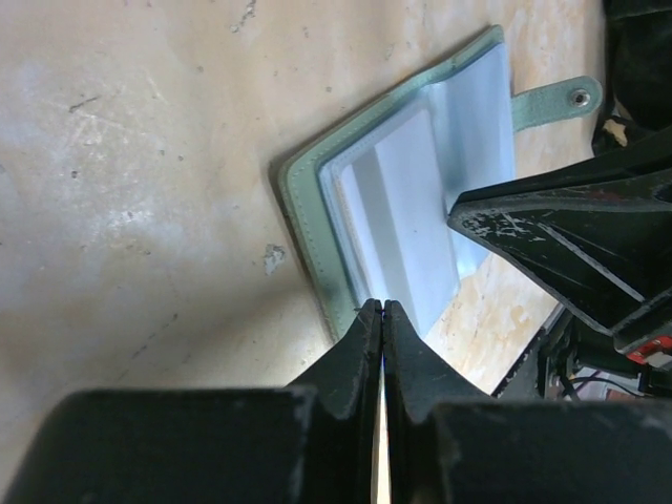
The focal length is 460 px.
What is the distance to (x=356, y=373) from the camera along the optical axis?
0.086m

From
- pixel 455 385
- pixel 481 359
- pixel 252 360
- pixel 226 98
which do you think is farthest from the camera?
pixel 481 359

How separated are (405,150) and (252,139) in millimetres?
62

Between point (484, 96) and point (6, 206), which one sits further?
point (484, 96)

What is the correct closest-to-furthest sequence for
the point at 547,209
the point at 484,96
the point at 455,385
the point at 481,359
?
the point at 455,385
the point at 547,209
the point at 484,96
the point at 481,359

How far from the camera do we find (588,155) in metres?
0.404

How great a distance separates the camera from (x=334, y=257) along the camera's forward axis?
0.149m

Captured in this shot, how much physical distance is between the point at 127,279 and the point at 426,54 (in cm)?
13.9

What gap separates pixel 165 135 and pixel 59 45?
0.025 meters

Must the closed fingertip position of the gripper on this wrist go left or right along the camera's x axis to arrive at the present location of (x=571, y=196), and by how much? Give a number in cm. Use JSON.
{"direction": "right", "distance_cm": 6.8}

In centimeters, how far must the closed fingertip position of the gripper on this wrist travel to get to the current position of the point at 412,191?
4.9

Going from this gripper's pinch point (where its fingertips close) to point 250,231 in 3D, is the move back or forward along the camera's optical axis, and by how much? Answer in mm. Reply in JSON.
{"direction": "back", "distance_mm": 20}

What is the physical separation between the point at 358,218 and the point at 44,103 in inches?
3.44

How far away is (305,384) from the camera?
3.24 inches

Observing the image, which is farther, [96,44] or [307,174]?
[307,174]

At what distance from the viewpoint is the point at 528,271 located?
7.10 inches

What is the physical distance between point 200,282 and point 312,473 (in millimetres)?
91

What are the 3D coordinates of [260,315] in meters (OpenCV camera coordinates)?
(-0.022, 0.019, 0.136)

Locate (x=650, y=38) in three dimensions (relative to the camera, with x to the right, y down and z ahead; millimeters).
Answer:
(256, -175, 342)

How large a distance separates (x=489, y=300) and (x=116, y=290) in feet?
0.735

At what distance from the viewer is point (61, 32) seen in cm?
8.8

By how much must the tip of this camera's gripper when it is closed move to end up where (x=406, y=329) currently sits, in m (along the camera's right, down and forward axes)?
(0.002, 0.000, -0.036)

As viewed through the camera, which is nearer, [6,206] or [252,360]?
[6,206]

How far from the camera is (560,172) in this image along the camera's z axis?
0.165 m

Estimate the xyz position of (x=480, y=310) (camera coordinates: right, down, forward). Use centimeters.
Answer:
(8.7, 3.5, 26.7)

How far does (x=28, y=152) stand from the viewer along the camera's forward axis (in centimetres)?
8.8

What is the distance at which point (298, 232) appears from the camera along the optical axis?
0.453ft
